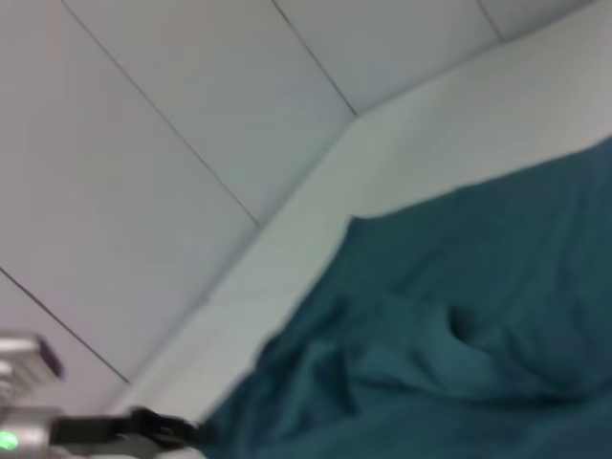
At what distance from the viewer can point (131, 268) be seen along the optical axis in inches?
40.07

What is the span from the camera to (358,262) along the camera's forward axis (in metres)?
0.74

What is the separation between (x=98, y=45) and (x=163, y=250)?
0.38 m

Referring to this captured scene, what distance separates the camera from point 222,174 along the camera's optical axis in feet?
3.81

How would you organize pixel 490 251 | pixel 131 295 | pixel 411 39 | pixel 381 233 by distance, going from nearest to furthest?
pixel 490 251 → pixel 381 233 → pixel 131 295 → pixel 411 39

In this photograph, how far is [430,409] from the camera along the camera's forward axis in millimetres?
431

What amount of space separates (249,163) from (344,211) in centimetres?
33.8

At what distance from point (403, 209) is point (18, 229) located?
1.961ft

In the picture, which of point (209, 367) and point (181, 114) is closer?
point (209, 367)

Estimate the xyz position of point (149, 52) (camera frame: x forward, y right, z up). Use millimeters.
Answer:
(1104, -306, 341)

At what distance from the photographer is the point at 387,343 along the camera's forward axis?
0.54 metres

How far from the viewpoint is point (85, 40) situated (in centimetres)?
103.2

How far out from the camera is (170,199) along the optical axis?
1.08 meters

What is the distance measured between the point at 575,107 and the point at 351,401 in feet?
1.48

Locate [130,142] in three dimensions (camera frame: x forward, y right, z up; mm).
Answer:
(1054, -327, 164)

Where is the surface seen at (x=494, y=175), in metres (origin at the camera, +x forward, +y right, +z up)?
(0.700, 0.221, 0.068)

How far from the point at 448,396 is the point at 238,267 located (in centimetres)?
69.8

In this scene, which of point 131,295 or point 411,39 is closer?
point 131,295

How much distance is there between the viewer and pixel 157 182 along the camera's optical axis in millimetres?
1073

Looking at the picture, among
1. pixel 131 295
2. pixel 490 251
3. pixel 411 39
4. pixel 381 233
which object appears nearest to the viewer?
pixel 490 251

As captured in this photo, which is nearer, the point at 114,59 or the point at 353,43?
the point at 114,59

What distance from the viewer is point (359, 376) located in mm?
529

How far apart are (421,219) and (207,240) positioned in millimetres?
514
